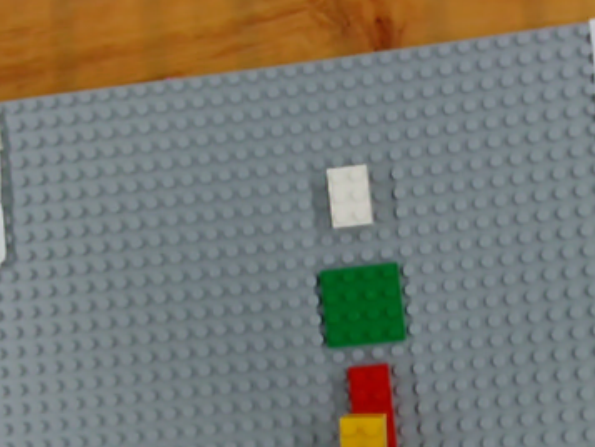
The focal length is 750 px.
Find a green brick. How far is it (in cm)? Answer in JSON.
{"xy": [364, 307], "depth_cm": 30.0}
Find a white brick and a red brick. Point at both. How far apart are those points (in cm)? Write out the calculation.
White brick: pixel (349, 197), depth ≈ 29.8 cm
Red brick: pixel (369, 389), depth ≈ 29.3 cm
Gap in the image plane ≈ 7.6 cm
Depth gap = 29.8 - 29.3 = 0.5 cm
Total distance = √(gap in the image plane² + depth gap²) = √(7.6² + 0.5²) = 7.6 cm
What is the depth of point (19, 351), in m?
0.314
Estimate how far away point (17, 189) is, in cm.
32.1
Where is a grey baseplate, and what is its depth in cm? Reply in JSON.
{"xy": [130, 344], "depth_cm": 31.1}
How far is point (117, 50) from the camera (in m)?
0.321
